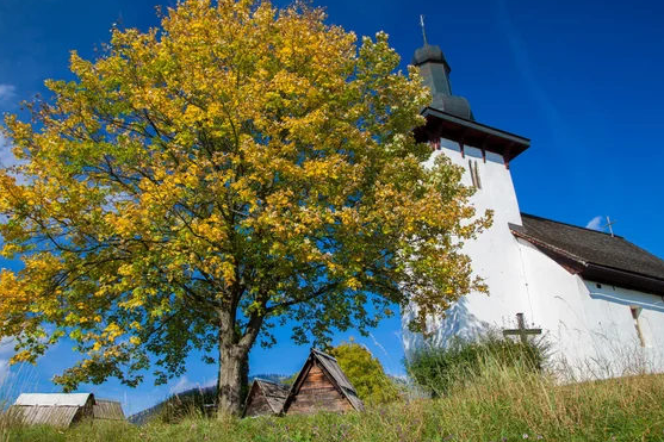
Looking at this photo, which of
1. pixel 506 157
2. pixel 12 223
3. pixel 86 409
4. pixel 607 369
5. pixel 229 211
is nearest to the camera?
pixel 607 369

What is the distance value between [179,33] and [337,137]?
5.50 meters

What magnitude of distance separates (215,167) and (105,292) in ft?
14.1

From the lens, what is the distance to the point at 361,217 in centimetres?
1183

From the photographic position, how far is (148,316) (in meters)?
13.2

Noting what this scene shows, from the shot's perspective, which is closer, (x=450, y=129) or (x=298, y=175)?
(x=298, y=175)

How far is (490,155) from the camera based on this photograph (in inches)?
1047

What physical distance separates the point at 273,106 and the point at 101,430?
829cm

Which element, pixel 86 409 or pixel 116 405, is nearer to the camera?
pixel 86 409

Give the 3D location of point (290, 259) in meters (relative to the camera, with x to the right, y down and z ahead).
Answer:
(-1.02, 0.93, 11.79)

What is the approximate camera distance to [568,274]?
21.9 m

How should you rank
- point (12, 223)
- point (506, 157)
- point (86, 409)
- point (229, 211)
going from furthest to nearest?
point (506, 157)
point (86, 409)
point (229, 211)
point (12, 223)

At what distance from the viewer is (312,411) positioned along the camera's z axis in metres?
12.8

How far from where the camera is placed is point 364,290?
1405 cm

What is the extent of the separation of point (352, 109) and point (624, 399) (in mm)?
9397

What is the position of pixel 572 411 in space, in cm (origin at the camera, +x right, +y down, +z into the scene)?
(283, 224, 577)

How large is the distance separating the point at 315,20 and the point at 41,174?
28.9ft

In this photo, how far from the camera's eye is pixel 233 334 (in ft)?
43.1

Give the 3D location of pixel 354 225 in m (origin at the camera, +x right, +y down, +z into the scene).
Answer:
(0.52, 0.11, 11.15)

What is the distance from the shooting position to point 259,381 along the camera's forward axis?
45.2 feet

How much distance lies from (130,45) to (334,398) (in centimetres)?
1139

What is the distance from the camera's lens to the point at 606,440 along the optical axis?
524 cm

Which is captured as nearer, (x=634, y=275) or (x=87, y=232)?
(x=87, y=232)
